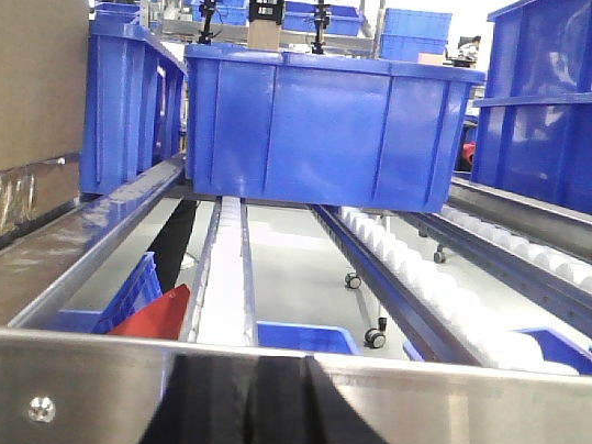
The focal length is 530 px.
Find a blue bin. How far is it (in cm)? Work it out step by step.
Pixel: (346, 131)
Endpoints: (191, 117), (458, 140)
Apparent size = √((458 - 191)² + (140 - 117)²) = 268 px
True size ≈ 33.1 cm
Depth = focal length · true size / apparent size = 530 · 33.1 / 268 = 65.5 cm
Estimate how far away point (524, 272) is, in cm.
50.1
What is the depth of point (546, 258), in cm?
49.2
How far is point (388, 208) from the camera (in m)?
0.689
